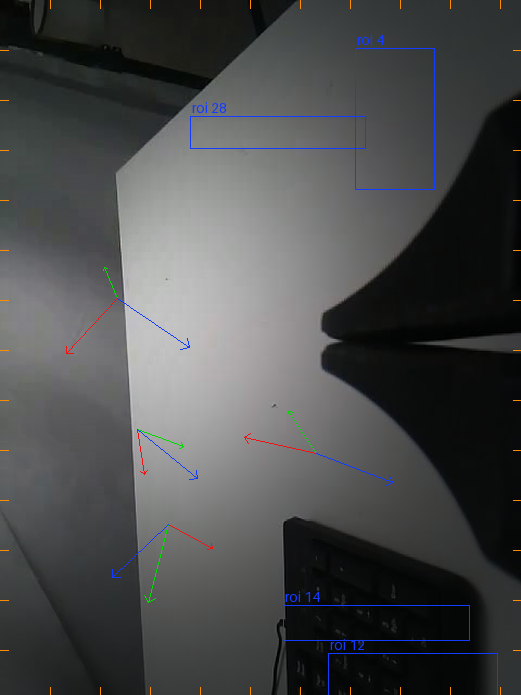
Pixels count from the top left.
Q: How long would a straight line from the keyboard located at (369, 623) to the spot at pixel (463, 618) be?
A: 0.061 m
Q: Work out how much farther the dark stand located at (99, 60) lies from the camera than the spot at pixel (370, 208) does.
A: 0.487 m
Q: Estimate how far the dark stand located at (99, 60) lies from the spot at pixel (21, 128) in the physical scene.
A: 0.161 m
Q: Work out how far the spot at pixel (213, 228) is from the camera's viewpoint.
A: 0.502 m
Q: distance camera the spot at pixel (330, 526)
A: 0.386 m
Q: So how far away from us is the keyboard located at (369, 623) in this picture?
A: 0.330 m
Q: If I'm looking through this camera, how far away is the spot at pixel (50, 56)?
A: 0.832 m
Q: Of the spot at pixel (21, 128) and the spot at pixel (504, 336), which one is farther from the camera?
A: The spot at pixel (21, 128)
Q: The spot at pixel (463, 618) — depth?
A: 0.291 m
